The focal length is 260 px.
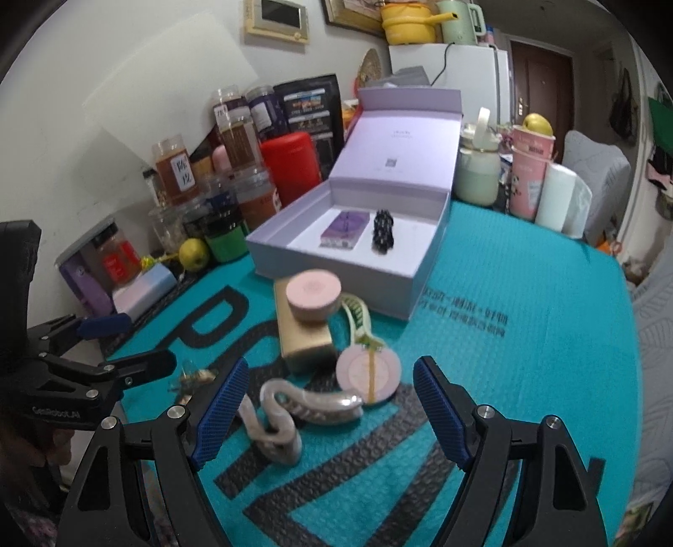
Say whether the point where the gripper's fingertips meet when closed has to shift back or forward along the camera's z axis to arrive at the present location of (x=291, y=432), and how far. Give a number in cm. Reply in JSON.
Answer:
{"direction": "forward", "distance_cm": 3.0}

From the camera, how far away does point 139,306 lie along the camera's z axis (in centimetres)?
33.1

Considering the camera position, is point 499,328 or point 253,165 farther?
point 253,165

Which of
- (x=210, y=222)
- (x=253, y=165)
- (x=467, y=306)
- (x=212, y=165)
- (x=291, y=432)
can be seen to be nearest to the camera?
(x=291, y=432)

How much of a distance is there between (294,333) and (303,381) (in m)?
0.05

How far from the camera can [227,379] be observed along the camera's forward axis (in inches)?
3.64

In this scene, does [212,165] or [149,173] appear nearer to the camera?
[149,173]

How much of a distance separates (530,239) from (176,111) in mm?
648

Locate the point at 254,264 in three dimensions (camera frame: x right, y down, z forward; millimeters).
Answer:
(-107, -33, 352)

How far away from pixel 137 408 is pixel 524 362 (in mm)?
418

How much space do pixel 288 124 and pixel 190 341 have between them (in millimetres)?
451

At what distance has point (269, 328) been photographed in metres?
0.28

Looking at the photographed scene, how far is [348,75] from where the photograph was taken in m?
0.73

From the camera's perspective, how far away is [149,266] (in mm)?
382

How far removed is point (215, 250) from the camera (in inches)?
15.07

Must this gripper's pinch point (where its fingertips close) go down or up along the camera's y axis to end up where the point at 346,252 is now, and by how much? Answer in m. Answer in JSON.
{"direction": "up", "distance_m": 0.085}

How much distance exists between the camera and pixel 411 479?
0.484ft

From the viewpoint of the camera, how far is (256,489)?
0.501 ft

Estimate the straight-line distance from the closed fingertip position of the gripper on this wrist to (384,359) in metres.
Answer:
0.10

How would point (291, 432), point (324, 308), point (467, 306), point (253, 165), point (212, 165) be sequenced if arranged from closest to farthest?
1. point (291, 432)
2. point (324, 308)
3. point (467, 306)
4. point (253, 165)
5. point (212, 165)

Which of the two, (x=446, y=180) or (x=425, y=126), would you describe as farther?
(x=425, y=126)

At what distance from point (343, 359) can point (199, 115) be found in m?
0.49

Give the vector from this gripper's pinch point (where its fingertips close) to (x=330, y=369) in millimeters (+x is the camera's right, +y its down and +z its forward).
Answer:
(-2, 40, 105)

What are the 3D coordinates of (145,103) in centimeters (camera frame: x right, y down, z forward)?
(-32.2, -31.9, 27.5)

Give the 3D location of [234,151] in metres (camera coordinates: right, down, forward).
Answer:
(-0.159, -0.223, 0.363)

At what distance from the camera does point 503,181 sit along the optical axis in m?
0.52

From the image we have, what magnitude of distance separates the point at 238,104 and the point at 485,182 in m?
0.49
